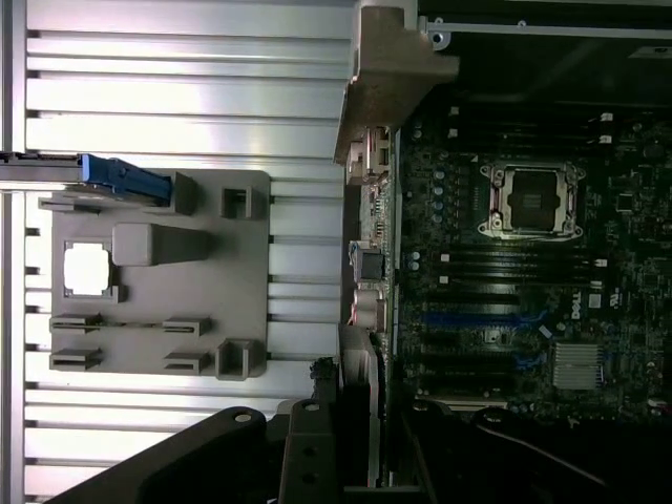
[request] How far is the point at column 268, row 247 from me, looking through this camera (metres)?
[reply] Roughly 0.416 metres.
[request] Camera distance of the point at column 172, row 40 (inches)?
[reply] It's roughly 16.2 inches from the lens.
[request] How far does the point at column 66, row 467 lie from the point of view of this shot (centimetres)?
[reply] Its depth is about 43.0 centimetres.
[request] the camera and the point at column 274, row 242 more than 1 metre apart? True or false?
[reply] false
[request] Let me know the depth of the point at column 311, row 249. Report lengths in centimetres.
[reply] Looks like 41.7 centimetres.
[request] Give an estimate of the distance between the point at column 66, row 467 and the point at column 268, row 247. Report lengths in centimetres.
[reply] They're about 31.7 centimetres apart.
